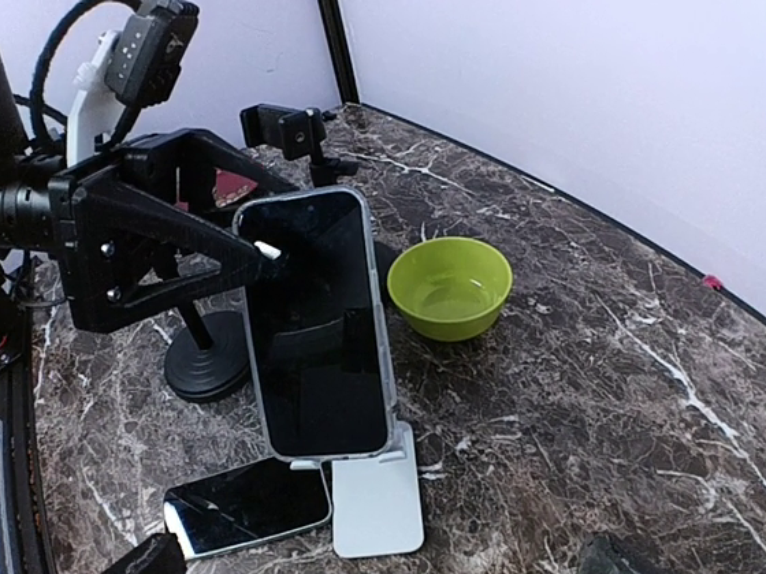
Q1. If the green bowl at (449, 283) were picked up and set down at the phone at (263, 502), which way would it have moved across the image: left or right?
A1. Left

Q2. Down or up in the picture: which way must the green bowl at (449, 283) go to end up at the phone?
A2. Down

